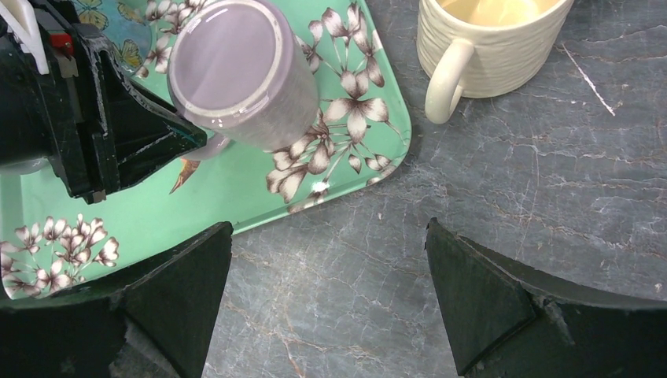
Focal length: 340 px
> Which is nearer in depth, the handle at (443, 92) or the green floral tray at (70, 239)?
the handle
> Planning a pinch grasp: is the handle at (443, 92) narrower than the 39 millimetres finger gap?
yes
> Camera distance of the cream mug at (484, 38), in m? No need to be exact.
0.20 metres
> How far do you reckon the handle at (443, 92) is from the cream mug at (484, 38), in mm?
38 millimetres
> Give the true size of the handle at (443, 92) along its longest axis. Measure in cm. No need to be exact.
6 centimetres
